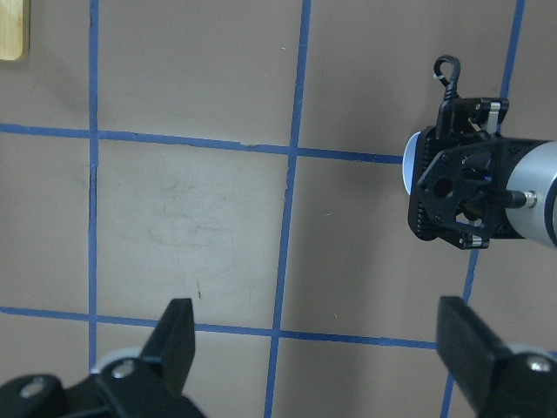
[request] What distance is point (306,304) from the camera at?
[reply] 20.6 inches.
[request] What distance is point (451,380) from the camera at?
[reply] 21.4 inches.
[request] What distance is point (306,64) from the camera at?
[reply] 18.6 inches.
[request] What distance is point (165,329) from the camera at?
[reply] 4.7 inches.
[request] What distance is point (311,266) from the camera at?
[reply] 20.3 inches.
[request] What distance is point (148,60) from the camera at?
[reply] 18.6 inches.
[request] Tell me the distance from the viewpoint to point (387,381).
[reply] 21.4 inches.
